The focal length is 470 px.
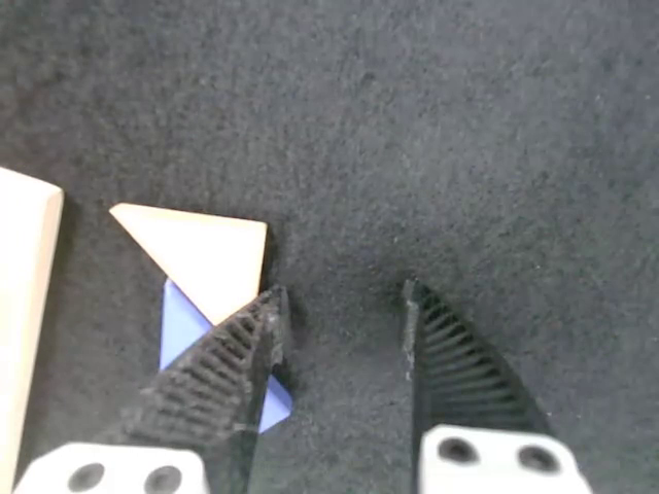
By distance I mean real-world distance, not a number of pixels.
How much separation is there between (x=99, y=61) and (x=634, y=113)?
0.123 metres

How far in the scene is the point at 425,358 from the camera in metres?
0.097

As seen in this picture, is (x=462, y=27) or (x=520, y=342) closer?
(x=462, y=27)

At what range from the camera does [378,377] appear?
131 millimetres

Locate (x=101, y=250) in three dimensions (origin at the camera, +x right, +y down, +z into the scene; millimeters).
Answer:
(-55, 3, 117)

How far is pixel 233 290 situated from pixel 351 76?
0.189ft

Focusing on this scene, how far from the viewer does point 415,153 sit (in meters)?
0.112

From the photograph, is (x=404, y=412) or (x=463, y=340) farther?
(x=404, y=412)

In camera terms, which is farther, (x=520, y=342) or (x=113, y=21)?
(x=520, y=342)

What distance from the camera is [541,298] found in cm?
12.5

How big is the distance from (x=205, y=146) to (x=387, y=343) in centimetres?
7.0

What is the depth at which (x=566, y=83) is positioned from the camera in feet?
0.354

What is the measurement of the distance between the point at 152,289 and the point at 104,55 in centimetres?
5.7

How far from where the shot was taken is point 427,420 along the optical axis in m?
0.084

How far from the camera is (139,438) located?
0.080 metres

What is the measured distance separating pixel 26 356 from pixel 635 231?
160 millimetres

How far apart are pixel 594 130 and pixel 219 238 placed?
0.093 meters

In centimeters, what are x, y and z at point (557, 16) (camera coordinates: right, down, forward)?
(5.2, -4.9, 10.3)

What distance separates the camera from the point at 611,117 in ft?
0.363

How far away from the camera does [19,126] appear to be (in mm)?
107

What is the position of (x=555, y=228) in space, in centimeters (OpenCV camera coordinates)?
(5.9, -0.3, 11.9)
